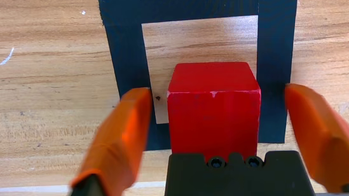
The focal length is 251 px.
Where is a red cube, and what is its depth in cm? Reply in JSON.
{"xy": [213, 108], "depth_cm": 10.9}
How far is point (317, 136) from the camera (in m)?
0.10
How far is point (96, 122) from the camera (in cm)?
15.7
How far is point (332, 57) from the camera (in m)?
0.14
